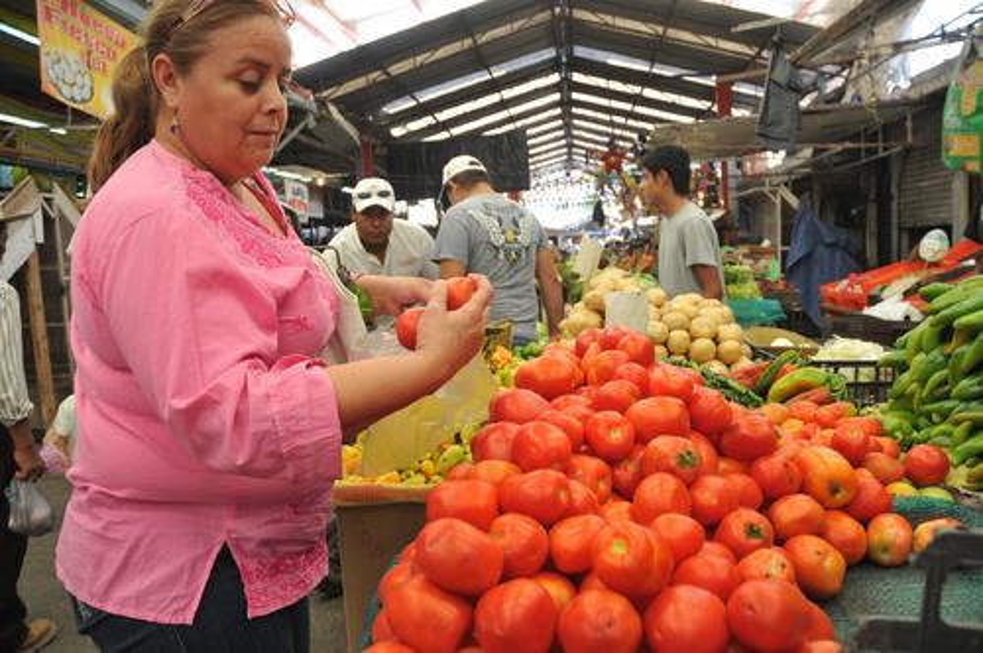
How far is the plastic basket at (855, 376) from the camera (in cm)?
346.9
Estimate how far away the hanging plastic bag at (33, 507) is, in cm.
368.9
